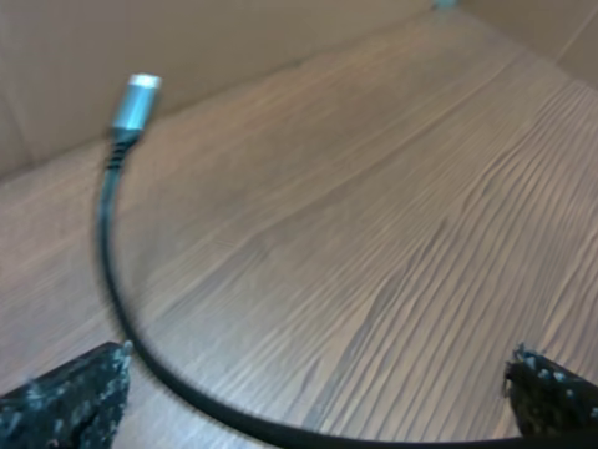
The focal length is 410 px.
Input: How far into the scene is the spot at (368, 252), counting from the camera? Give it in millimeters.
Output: ~337 millimeters
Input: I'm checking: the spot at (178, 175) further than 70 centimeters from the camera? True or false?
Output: False
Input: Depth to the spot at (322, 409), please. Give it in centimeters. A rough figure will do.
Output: ~25 centimeters
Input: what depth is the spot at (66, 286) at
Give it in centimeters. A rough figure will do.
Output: ~27 centimeters
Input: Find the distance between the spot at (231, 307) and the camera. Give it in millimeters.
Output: ~285 millimeters
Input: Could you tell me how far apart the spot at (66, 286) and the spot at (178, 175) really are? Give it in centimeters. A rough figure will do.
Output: ~12 centimeters
